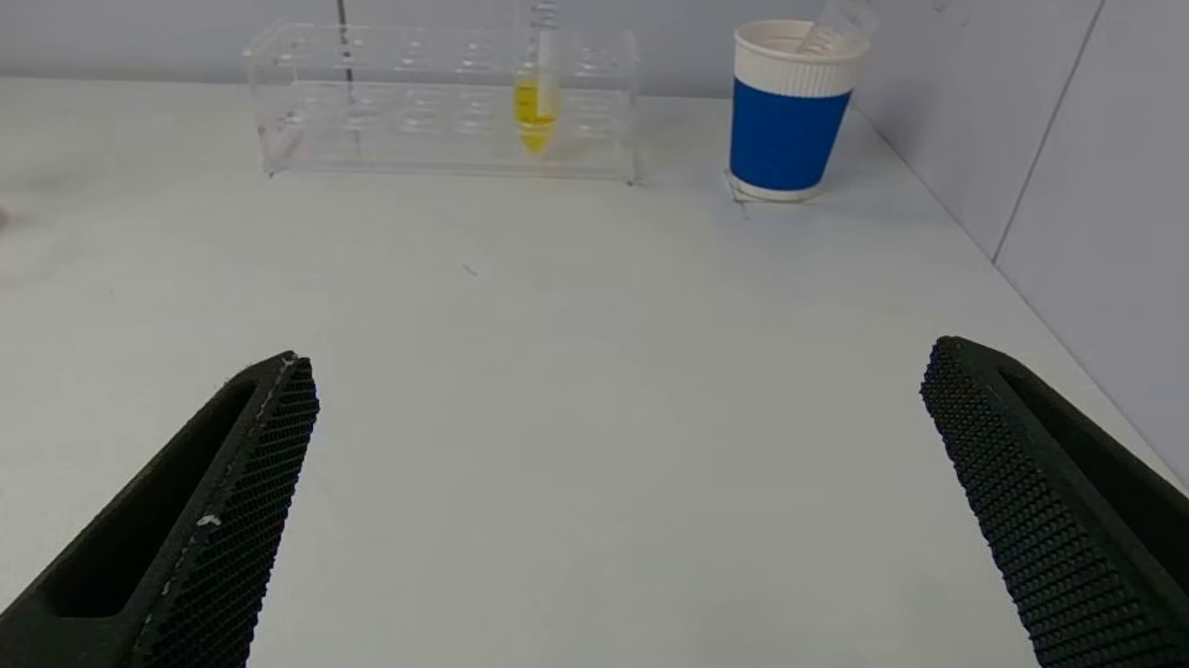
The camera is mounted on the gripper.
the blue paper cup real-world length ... 11.1 cm
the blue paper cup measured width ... 6.3 cm
